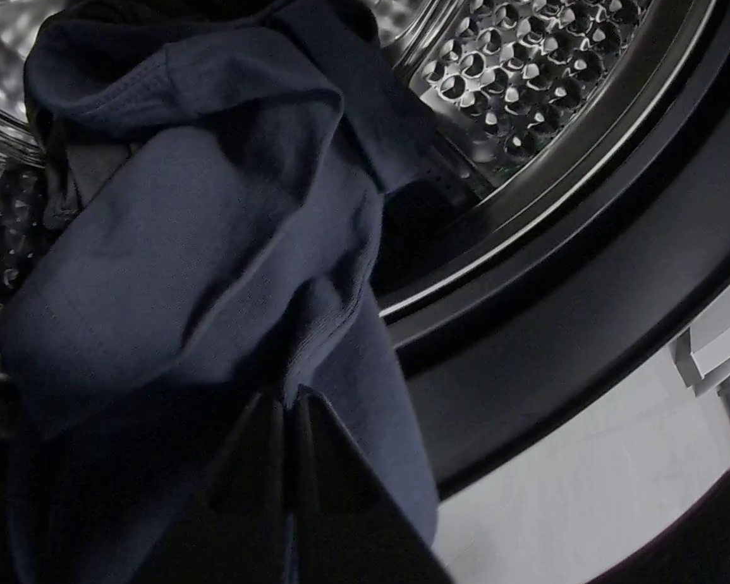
Of the surface at <464, 400> and the surface at <322, 53>, which lies nearer to the camera?
surface at <322, 53>

Of the surface at <449, 469> and the surface at <478, 290>, which lies nearer to the camera?
surface at <449, 469>

In the actual world, the surface at <488, 373> is how far from the surface at <569, 295> in inches? A rough figure will do.
2

Give the depth of the surface at <488, 373> relative to the camera. I need it in inches. A rough figure will do.
6

Any idea how far the surface at <464, 400> is from the surface at <536, 176> in inches? A rough figure will do.
5

does the surface at <569, 295> exceed 4 inches in distance from the camera
Return a boolean.
True

